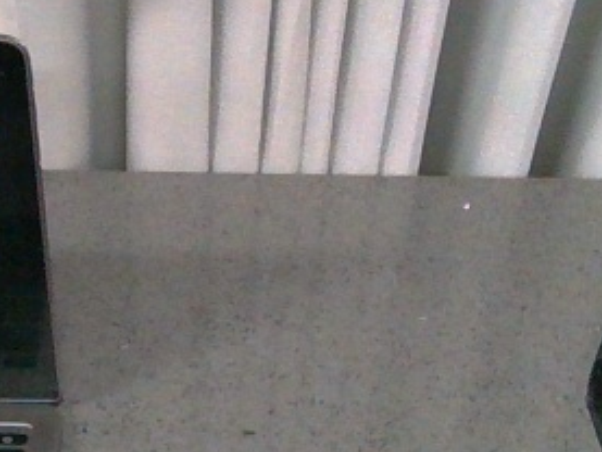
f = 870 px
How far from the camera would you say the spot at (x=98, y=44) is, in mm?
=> 591 mm
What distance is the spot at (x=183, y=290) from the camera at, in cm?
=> 51.6 cm
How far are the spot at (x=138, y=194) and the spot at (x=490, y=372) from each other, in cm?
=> 25.8 cm
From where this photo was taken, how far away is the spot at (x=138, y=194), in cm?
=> 59.7 cm
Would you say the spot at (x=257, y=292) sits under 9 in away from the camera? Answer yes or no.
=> No
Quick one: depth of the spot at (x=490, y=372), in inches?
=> 19.3 in
